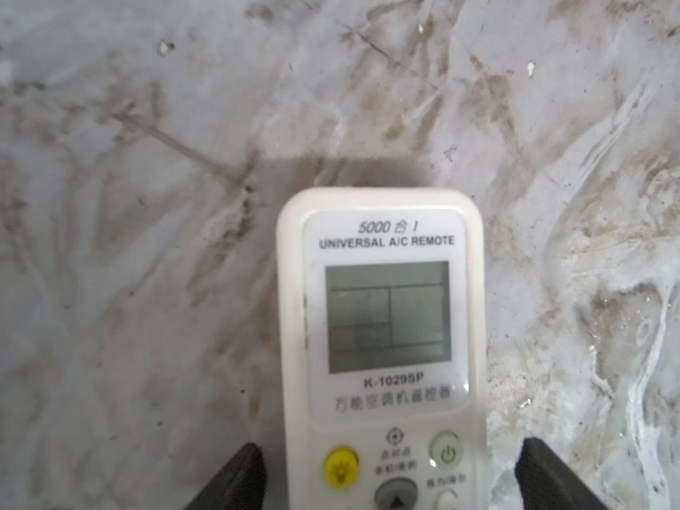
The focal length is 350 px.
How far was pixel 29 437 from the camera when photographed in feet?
0.322

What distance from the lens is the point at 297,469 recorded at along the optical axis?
0.267ft

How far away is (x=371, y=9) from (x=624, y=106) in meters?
0.088

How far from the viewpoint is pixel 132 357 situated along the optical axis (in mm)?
99

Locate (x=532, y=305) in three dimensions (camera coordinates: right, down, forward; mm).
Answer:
(63, 16, 106)

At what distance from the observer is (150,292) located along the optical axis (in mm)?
99

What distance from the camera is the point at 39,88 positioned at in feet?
0.317

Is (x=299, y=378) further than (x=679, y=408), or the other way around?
(x=679, y=408)

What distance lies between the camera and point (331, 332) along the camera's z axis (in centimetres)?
8.2

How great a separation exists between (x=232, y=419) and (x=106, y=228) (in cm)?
5.6

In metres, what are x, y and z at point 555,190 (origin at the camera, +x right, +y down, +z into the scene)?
(0.070, -0.019, 0.105)

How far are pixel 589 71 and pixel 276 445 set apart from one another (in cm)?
14.5

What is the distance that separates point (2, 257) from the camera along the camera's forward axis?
97mm

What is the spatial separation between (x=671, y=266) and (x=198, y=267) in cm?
15.4

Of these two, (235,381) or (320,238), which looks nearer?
(320,238)

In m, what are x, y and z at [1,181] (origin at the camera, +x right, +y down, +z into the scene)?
(-0.079, -0.016, 0.097)

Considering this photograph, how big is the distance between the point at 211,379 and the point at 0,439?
4.9 centimetres

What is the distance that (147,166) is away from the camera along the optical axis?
0.098m

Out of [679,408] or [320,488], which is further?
[679,408]

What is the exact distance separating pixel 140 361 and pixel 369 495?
0.218 feet

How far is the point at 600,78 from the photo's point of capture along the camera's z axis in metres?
0.105
